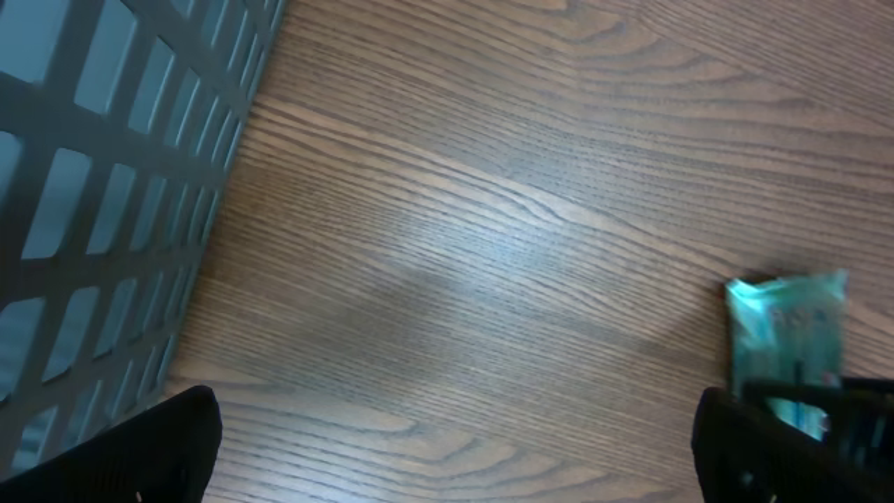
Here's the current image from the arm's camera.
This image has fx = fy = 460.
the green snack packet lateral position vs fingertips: 0.212 metres to the right.
